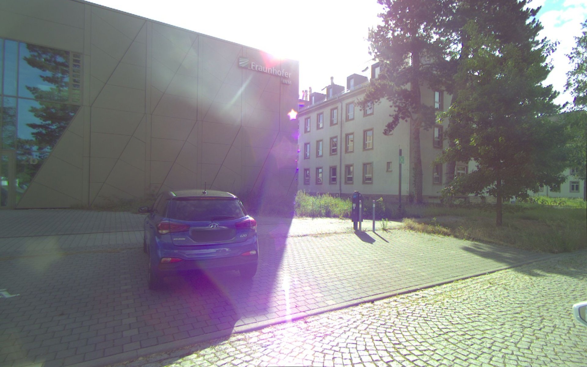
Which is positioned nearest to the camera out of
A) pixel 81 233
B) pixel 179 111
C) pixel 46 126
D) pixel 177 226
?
pixel 177 226

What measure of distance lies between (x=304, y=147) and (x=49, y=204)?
3170cm

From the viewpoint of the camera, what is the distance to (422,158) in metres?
28.5

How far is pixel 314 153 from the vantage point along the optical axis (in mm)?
40163

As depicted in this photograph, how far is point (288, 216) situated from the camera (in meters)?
13.7

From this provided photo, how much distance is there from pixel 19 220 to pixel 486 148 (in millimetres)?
16638

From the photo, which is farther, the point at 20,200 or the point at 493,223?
the point at 20,200

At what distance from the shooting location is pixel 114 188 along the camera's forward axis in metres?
15.6

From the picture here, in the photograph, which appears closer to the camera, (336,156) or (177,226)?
(177,226)

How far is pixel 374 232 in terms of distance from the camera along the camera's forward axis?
10315mm

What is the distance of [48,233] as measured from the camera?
8.28 meters

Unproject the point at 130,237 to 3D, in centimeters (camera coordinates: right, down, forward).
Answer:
(-444, 134, 807)

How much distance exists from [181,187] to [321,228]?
1007 cm

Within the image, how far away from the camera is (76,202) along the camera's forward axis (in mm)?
14641

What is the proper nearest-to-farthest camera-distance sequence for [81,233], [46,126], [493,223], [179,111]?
[81,233] → [493,223] → [179,111] → [46,126]

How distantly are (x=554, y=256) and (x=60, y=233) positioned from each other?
1306 centimetres

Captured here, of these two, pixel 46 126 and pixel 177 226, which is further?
pixel 46 126

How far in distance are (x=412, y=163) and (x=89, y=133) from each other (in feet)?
69.9

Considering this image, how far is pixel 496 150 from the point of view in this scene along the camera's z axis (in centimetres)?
1117

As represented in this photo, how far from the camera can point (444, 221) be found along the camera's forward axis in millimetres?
11823

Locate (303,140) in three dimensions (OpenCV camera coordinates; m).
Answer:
(1.07, -6.15, 42.54)

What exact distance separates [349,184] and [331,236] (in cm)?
2545

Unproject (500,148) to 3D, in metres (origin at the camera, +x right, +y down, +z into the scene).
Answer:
(7.49, -1.30, 11.04)
